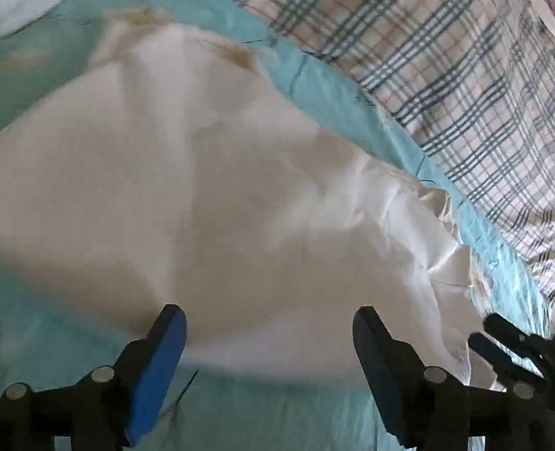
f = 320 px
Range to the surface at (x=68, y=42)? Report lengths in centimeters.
I'd say 18.8 centimeters.

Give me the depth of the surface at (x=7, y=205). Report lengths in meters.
Estimated at 0.109 meters.

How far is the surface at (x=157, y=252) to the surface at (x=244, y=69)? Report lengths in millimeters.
Around 200 millimeters, point to point.

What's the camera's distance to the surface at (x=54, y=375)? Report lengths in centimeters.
I'd estimate 9.9 centimeters.

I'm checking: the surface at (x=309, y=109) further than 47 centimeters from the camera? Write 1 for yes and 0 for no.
0

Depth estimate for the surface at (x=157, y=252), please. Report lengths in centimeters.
The camera is 15.4 centimeters from the surface at (x=157, y=252).

